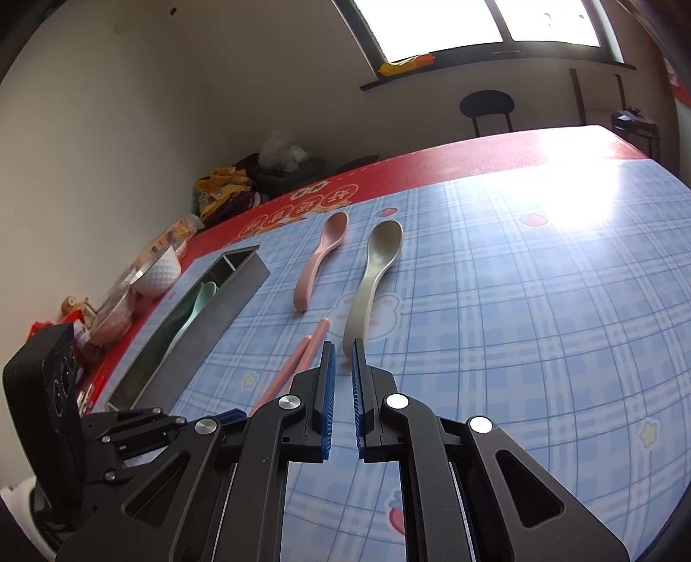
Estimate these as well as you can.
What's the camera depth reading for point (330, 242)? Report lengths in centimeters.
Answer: 30.6 cm
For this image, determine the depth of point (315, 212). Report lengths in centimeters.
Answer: 44.2 cm
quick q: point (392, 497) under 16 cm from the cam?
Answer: Yes
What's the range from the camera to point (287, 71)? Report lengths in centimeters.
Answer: 95.5 cm
